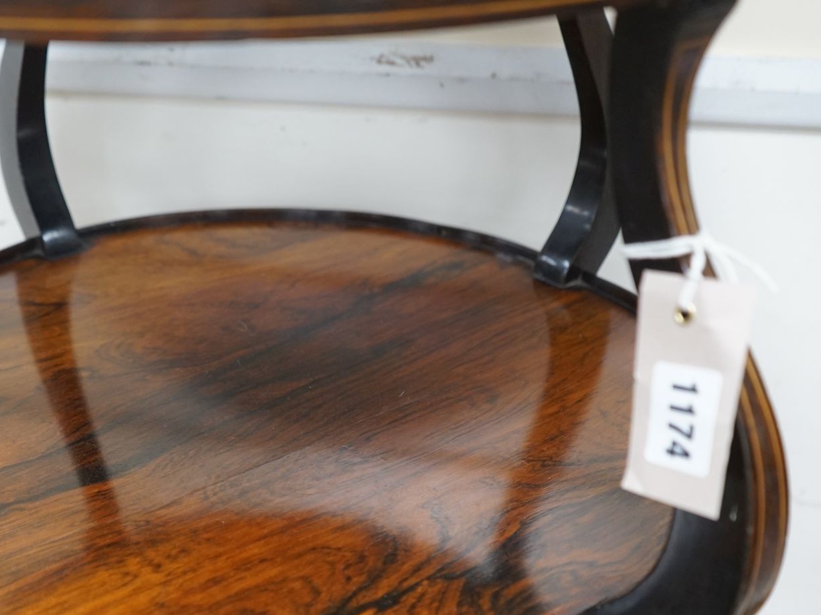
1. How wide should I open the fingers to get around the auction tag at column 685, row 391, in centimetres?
4.5 centimetres.
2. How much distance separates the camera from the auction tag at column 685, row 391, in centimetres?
66.2 centimetres.
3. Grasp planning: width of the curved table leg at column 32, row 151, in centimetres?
3.8 centimetres.
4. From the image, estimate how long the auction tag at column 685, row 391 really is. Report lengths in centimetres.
10.1 centimetres.
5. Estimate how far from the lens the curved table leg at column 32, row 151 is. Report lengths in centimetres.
112.9 centimetres.
